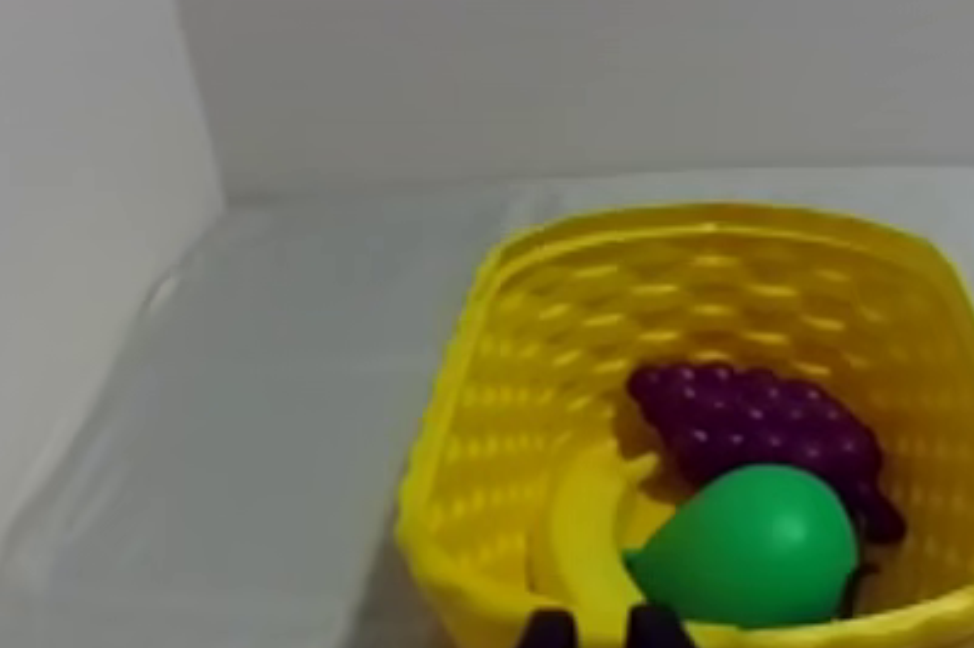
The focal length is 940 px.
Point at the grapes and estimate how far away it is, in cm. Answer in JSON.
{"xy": [759, 425], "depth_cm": 37.0}
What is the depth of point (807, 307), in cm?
38.7
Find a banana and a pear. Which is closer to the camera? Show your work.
Banana: pixel (589, 523), depth ≈ 36.7 cm
Pear: pixel (746, 547), depth ≈ 30.3 cm
Compare the depths: 30.3 < 36.7
Answer: pear
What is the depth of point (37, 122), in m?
0.47
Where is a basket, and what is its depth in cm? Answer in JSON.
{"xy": [489, 438], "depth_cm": 34.5}
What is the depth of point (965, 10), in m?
0.58
